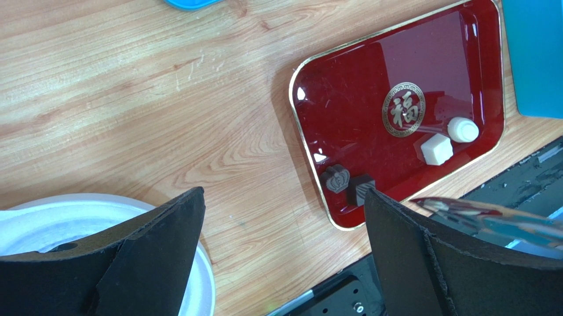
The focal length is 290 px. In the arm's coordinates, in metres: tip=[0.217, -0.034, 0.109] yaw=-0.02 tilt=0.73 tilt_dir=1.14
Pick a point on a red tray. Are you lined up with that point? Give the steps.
Red tray: at (343, 85)
Going straight down, the gripper lands at: (244, 157)
Offset right in the image ≈ 0.092 m
Offset up in the image ≈ 0.062 m
Image right, in the arm's axes = (cos(yaw), sin(yaw)) = (cos(-0.02), sin(-0.02)) = (1.000, -0.020)
Image up, in the arm's axes = (-sin(yaw), cos(yaw)) = (0.020, 1.000)
Move = offset right × image right + offset up × image up = 0.092 × (1.000, -0.020) + 0.062 × (0.020, 1.000) = (0.093, 0.060) m
New position = tip + move = (0.217, -0.034) + (0.093, 0.060) = (0.310, 0.026) m
Distance to move = √(0.093² + 0.060²) = 0.111 m
Lined up (within 0.02 m)? 0.111 ≥ 0.02, so no
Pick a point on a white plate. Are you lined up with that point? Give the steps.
White plate: at (40, 224)
Going straight down, the gripper lands at: (244, 157)
Offset right in the image ≈ -0.143 m
Offset up in the image ≈ -0.035 m
Image right, in the arm's axes = (cos(yaw), sin(yaw)) = (cos(-0.02), sin(-0.02)) = (1.000, -0.020)
Image up, in the arm's axes = (-sin(yaw), cos(yaw)) = (0.020, 1.000)
Move = offset right × image right + offset up × image up = -0.143 × (1.000, -0.020) + (-0.035) × (0.020, 1.000) = (-0.144, -0.032) m
New position = tip + move = (0.217, -0.034) + (-0.144, -0.032) = (0.073, -0.066) m
Distance to move = √((-0.144)² + (-0.032)²) = 0.148 m
Lined up (within 0.02 m)? 0.148 ≥ 0.02, so no
